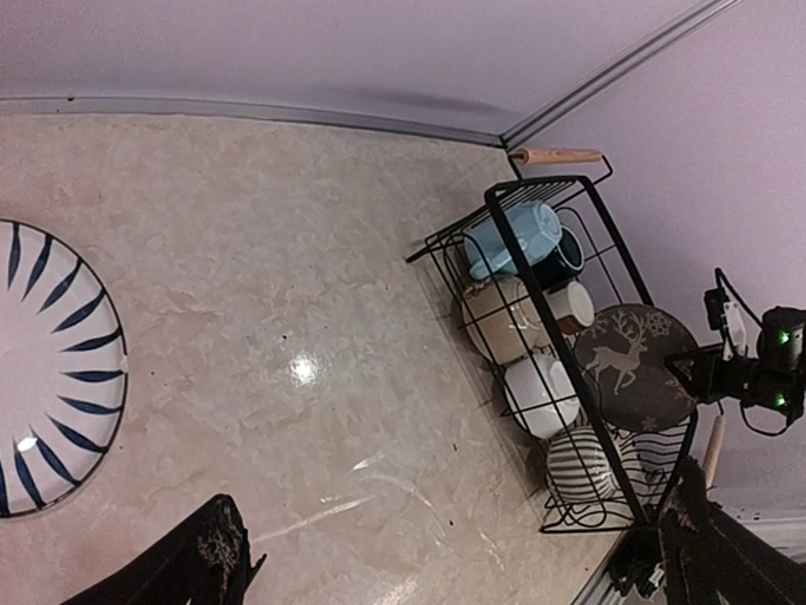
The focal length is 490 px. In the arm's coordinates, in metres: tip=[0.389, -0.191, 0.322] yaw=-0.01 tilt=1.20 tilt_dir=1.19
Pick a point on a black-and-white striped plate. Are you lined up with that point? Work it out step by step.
Black-and-white striped plate: pixel (63, 345)
Where the gripper would land, going straight down: (159, 531)
Error right in the picture ≈ -0.102 m
Error up in the picture ≈ 0.105 m
Picture right, in the arm's axes = (cos(yaw), sin(yaw)) = (cos(-0.01), sin(-0.01)) = (1.000, -0.010)
Picture up, in the arm's axes = (-sin(yaw), cos(yaw)) = (0.010, 1.000)
Move = error right × picture right + error up × picture up = -0.102 × (1.000, -0.010) + 0.105 × (0.010, 1.000) = (-0.101, 0.106) m
New position = tip + move = (0.389, -0.191) + (-0.101, 0.106) = (0.288, -0.085) m
Length of the move = √((-0.101)² + 0.106²) = 0.146 m
Lined up (within 0.02 m)? 0.146 ≥ 0.02, so no
